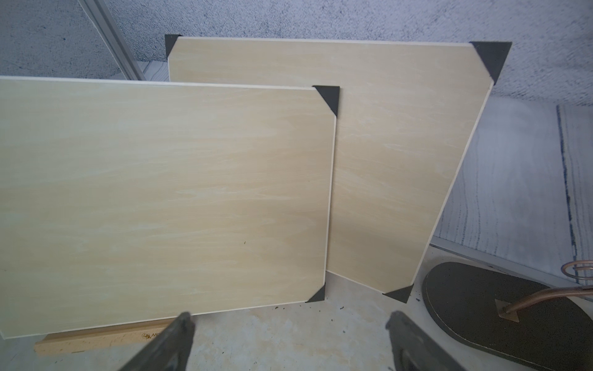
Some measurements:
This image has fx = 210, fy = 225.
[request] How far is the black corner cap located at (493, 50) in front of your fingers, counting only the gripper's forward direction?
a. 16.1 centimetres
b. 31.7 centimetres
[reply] a.
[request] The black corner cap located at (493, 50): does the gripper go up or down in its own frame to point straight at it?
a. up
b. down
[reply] a.
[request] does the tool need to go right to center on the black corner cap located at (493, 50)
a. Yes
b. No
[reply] a.
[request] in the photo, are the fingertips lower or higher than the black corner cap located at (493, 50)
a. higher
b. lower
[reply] b.
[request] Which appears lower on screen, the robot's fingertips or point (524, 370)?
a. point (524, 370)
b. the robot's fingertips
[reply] a.
